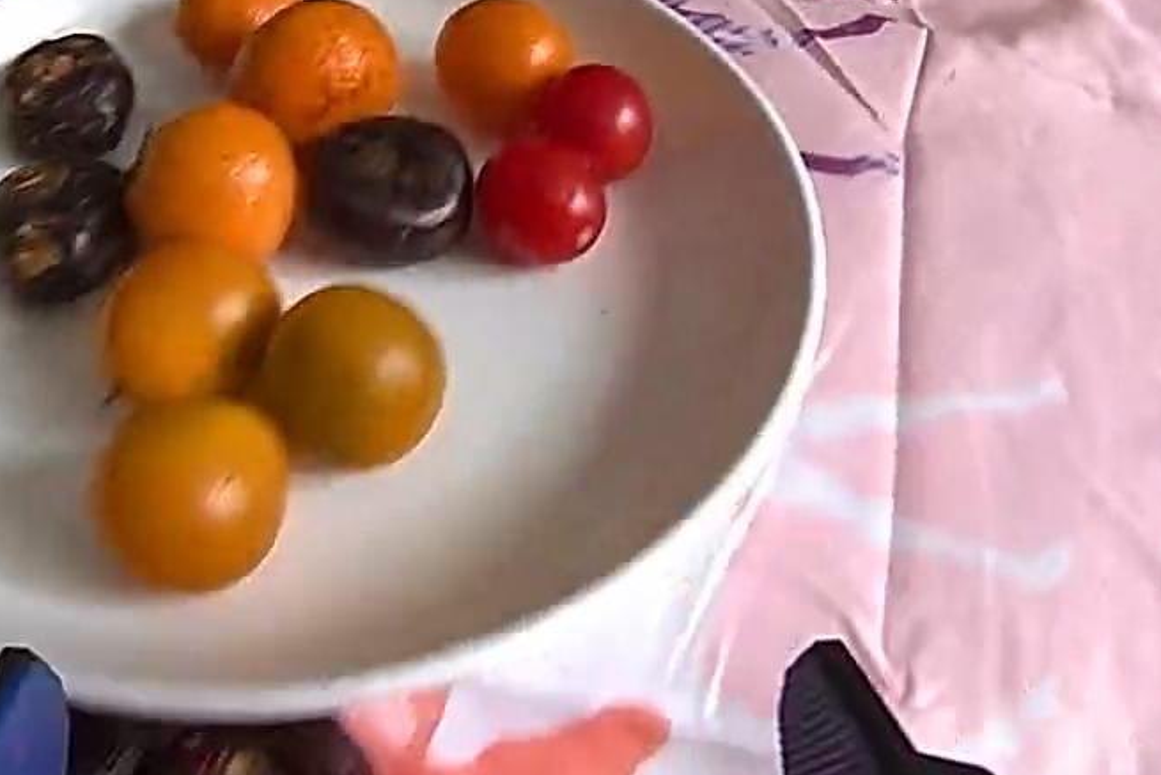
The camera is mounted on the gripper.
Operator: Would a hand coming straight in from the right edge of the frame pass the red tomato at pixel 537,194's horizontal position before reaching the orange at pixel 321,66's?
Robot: yes
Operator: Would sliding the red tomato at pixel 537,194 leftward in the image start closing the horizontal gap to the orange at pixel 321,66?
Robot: yes
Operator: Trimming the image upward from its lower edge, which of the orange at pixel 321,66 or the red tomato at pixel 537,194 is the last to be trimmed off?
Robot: the orange
